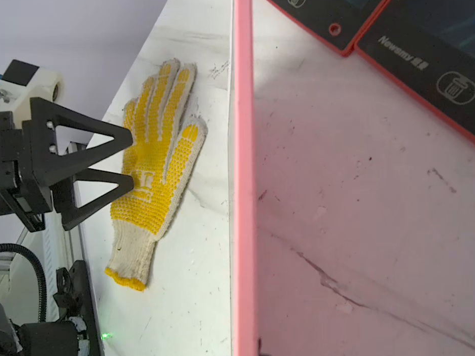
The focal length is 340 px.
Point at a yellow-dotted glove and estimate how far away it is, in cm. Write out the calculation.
Position in the image: (155, 159)
Edges: (141, 291), (173, 58)
Apparent size = √((173 − 141)² + (291 − 58)²) = 235 px
True size ≈ 23.4 cm
Distance = focal length × true size / apparent size = 340 × 23.4 / 235 = 33.9 cm
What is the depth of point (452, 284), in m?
0.166
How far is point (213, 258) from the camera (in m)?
0.279
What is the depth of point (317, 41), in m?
0.251
